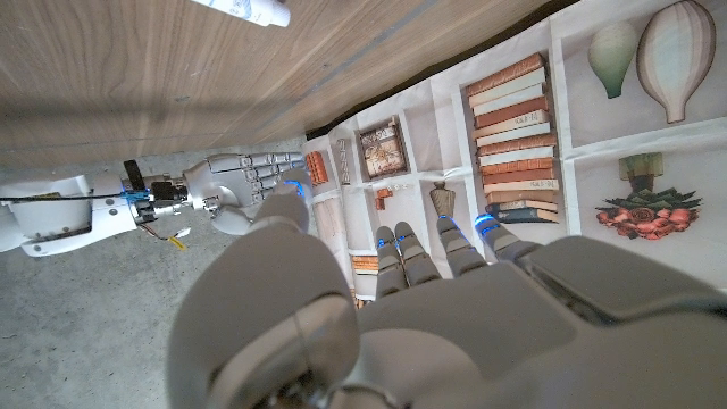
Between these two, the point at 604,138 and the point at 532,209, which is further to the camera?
the point at 532,209

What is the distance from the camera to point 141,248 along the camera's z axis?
77.1 centimetres

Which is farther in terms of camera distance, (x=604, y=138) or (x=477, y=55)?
(x=477, y=55)

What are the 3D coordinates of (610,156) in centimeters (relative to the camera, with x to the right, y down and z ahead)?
(35.4, -8.0, 36.2)

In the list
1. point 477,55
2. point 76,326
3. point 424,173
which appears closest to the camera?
point 477,55

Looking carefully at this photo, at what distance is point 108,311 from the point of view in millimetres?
726

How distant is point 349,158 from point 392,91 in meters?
0.23

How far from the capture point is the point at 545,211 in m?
0.44

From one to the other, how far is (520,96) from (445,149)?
15.7 centimetres

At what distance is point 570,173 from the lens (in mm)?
391

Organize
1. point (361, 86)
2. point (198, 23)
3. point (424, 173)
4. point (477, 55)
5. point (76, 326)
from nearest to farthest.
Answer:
point (198, 23), point (477, 55), point (361, 86), point (424, 173), point (76, 326)

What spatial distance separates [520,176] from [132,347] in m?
1.12

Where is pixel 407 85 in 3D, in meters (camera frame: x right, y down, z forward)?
(0.099, -0.280, 0.585)

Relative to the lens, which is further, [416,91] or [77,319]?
[77,319]

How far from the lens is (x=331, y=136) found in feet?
2.67

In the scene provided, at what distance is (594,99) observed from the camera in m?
0.35

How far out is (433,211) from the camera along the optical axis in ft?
2.05

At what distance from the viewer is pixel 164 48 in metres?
0.26

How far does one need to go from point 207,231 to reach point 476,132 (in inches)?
35.54

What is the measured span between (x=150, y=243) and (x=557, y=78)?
3.516ft

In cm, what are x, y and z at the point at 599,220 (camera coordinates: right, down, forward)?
(36.3, 0.6, 39.0)

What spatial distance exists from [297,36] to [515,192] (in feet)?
1.40

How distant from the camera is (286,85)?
0.44 m
